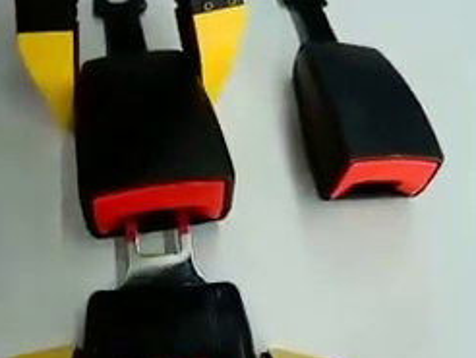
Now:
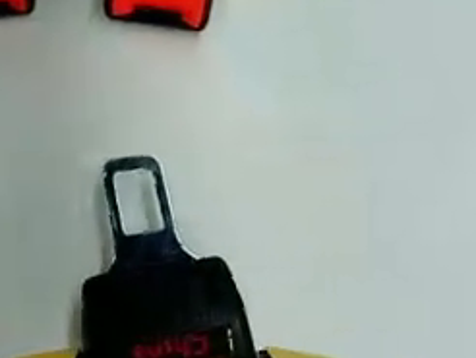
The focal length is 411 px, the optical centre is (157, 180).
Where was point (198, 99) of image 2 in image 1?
[418, 270]
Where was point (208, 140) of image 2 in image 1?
[437, 315]
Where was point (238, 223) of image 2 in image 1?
out of view
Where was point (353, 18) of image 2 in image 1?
out of view
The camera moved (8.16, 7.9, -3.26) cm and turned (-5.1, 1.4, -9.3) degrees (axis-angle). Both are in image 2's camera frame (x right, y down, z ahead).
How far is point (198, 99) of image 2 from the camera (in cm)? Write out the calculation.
Match in image 1: (418, 270)
Lens distortion: too large to triangulate
Depth ≈ 18.4 cm
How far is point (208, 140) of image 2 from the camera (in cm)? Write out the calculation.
Match in image 1: (437, 315)
Lens distortion: too large to triangulate
Depth ≈ 17.5 cm
